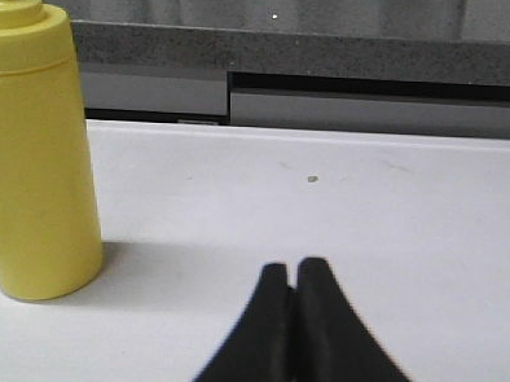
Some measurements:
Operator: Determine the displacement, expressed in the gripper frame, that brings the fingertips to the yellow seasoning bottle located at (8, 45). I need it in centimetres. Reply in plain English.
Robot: 14.0 cm left, 0.3 cm up and 20.2 cm forward from the fingertips.
